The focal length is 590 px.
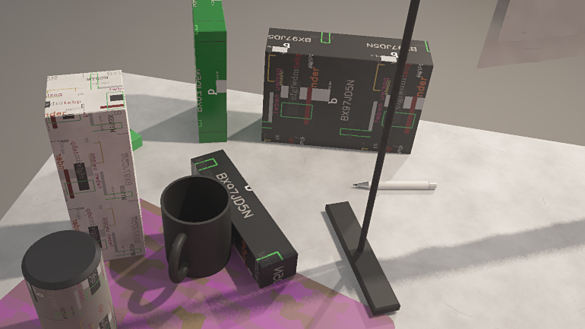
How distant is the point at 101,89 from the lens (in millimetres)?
550

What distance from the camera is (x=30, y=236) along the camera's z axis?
0.673 metres

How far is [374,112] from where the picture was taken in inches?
31.11

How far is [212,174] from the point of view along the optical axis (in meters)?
0.718

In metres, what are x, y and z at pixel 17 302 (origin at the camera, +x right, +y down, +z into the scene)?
(-0.286, 0.144, 0.604)

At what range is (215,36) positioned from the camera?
71.4cm

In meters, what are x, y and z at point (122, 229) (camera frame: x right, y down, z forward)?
(-0.183, 0.070, 0.628)

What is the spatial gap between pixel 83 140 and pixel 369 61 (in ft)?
1.210

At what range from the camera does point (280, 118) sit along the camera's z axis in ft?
2.643

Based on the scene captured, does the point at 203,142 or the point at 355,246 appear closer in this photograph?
the point at 355,246

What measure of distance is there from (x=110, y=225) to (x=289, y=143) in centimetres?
30.1

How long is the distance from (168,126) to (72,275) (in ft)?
1.269

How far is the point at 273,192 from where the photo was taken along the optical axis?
757 millimetres

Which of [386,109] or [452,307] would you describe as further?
[386,109]

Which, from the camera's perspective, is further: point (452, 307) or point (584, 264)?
point (584, 264)

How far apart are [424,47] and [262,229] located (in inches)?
12.91

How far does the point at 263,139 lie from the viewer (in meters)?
0.831

